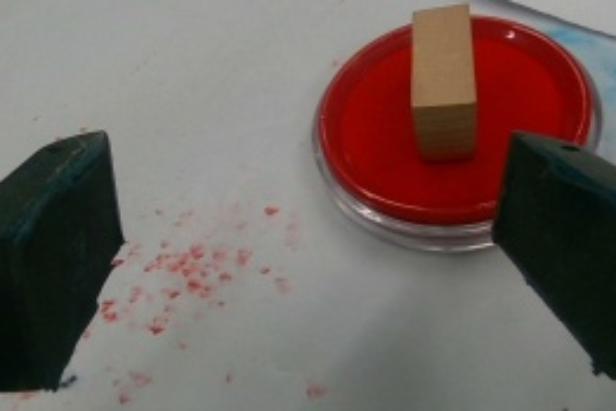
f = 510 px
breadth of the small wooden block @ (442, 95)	1.4 centimetres
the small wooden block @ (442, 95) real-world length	4.0 centimetres
